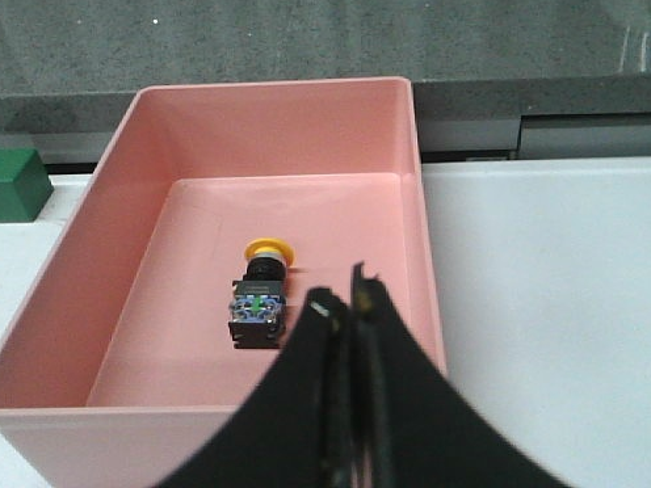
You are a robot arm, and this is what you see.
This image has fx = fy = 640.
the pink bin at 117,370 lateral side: Left.
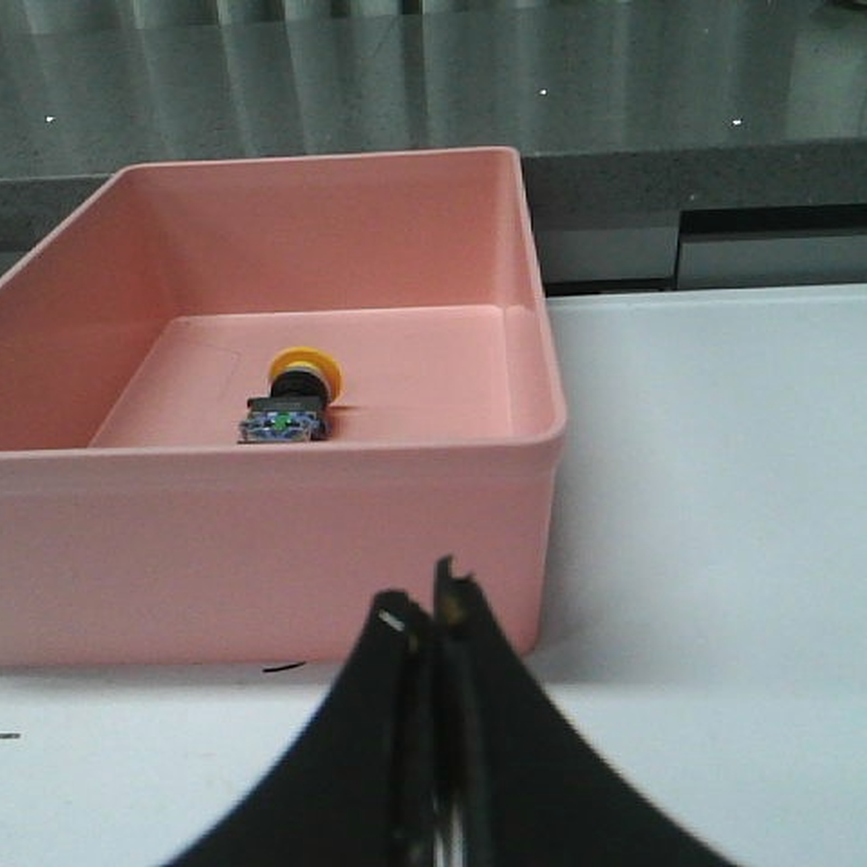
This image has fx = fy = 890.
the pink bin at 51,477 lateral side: Left.
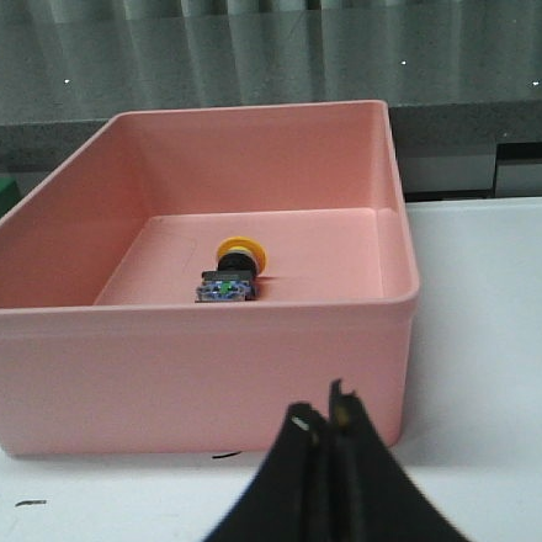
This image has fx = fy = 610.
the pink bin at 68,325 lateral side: Left.
